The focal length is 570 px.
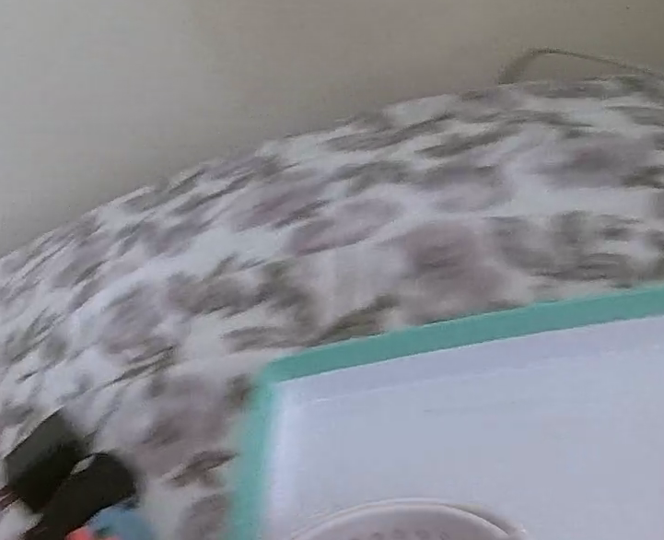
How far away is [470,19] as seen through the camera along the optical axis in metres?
0.417

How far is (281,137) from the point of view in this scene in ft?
1.553

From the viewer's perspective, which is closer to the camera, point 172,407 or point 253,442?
point 253,442

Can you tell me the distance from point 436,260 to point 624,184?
0.116 m

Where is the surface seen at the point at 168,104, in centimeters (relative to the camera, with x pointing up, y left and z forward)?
(16.1, 15.1, 50.2)

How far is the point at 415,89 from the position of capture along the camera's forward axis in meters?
0.460

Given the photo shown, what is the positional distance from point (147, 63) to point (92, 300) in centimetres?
22.5

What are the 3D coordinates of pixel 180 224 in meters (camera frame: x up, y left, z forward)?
(0.040, 0.117, 0.437)

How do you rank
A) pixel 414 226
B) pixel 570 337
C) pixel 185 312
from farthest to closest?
pixel 185 312 → pixel 414 226 → pixel 570 337

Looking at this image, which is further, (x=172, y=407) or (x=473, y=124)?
(x=473, y=124)

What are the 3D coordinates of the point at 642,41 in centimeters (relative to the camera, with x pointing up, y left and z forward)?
(20.6, -23.4, 38.9)

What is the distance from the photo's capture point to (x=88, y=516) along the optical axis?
9.51 inches

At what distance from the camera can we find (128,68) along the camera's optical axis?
484mm

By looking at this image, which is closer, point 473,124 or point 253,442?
point 253,442

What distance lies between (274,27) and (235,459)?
13.92 inches

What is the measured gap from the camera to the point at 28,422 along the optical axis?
345mm

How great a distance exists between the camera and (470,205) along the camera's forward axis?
12.38 inches

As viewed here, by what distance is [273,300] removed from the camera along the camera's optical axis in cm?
31.8

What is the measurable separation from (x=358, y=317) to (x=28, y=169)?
46.9 cm

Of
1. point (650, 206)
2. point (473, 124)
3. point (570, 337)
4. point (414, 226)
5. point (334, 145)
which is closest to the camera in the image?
point (570, 337)

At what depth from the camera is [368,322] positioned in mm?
277

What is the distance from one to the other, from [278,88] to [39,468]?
0.352m

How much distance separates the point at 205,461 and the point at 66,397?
0.145m
